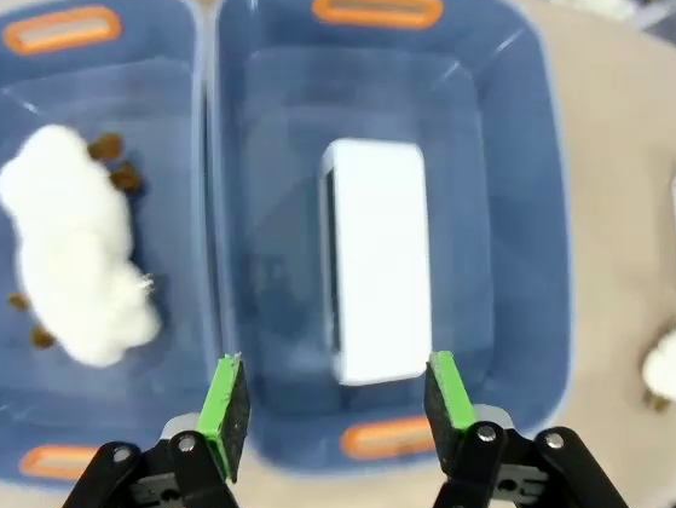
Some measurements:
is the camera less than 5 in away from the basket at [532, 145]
No
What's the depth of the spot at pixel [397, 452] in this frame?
About 9.3 in
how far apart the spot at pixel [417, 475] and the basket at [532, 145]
About 10.6 in
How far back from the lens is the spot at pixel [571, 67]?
About 13.8 in
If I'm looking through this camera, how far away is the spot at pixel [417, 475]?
About 12.8 in
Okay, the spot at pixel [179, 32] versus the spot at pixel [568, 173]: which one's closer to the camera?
The spot at pixel [179, 32]
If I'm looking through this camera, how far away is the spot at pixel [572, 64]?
About 13.9 in
